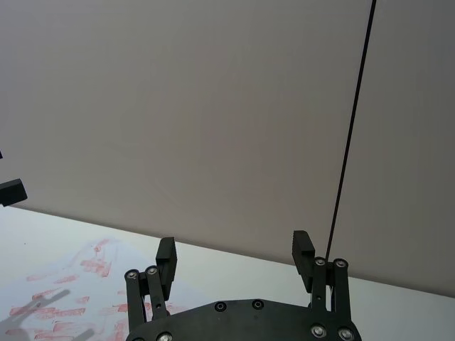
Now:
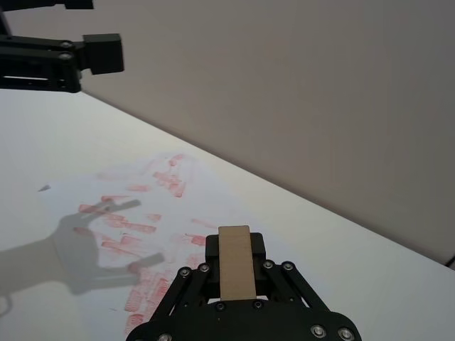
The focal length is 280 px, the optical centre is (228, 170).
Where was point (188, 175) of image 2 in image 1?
[113, 256]
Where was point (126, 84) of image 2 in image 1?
[48, 191]
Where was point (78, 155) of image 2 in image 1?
[6, 265]
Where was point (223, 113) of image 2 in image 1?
[135, 197]
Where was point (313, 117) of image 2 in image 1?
[200, 186]
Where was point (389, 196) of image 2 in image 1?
[271, 230]
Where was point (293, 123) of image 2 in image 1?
[188, 193]
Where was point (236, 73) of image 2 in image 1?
[137, 165]
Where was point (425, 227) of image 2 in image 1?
hidden
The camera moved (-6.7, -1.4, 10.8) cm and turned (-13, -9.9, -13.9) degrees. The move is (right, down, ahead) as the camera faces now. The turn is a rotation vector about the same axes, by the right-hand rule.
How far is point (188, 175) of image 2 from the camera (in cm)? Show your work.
Match in image 1: (113, 256)
Lens distortion: small
Without the rotation = (113, 256) rotated by (13, 9.9, 13.9) degrees = (160, 166)
Parallax in x = 160 - 188 = -28 px
Pixels from centre = 160 - 228 = -68 px
Depth = (focal length * move right - pixels from centre * move ahead) / parallax = (280 * (-6.7) - (-68) * 10.8) / (-28) = (-1876 - (-734.4)) / (-28) = -1141.6 / (-28) = 40.8 cm
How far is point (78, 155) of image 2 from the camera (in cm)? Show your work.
Match in image 1: (6, 265)
Lens distortion: small
Without the rotation = (6, 265) rotated by (13, 9.9, 13.9) degrees = (74, 150)
Parallax in y = 150 - 155 = -5 px, too small to triangulate
Estimated depth ~ 39.7 cm
